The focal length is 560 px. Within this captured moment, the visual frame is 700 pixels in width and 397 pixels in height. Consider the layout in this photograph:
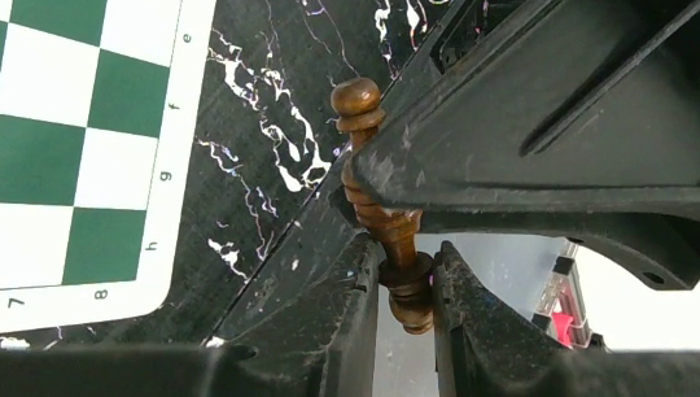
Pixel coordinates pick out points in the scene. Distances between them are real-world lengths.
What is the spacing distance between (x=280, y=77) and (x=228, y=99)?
4.1 cm

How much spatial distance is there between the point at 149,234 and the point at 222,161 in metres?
0.057

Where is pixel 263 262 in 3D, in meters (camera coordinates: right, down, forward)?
(-0.055, 0.041, 0.375)

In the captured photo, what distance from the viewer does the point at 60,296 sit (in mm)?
277

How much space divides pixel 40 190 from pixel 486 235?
1.582 feet

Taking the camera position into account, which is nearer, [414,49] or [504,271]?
[414,49]

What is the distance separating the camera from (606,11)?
0.119m

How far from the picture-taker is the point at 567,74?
118 mm

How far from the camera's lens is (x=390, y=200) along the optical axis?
11.5 centimetres

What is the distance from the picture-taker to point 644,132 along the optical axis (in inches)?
4.65

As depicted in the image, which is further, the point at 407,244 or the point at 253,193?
the point at 253,193

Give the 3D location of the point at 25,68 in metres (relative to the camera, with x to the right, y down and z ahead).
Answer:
(-0.134, -0.055, 0.246)

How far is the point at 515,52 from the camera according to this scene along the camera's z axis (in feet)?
0.385

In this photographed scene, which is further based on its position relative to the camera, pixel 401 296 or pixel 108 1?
pixel 108 1

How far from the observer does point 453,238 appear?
1.886 ft

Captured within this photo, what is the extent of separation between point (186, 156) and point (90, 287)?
0.080 meters

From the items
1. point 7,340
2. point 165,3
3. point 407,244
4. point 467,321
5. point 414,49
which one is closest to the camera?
point 467,321

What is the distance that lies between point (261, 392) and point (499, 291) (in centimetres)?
69.6

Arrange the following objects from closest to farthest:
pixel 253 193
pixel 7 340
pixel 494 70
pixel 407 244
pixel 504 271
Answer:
1. pixel 494 70
2. pixel 407 244
3. pixel 7 340
4. pixel 253 193
5. pixel 504 271

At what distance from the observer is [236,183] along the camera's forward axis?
1.133ft

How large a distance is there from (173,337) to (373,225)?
23.6cm

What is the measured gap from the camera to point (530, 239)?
0.757 metres

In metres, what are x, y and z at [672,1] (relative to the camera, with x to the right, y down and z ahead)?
(0.069, -0.042, 0.112)
